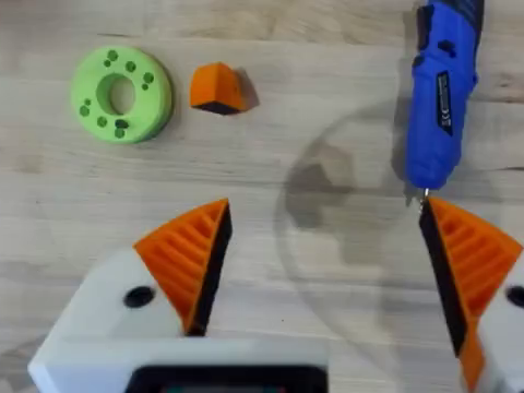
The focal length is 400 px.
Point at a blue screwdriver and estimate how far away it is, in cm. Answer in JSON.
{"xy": [450, 18], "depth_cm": 31.9}
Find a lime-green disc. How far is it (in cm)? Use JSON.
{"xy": [112, 63], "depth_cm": 35.9}
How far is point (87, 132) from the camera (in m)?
0.39
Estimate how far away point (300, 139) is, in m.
0.38
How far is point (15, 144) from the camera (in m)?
0.40
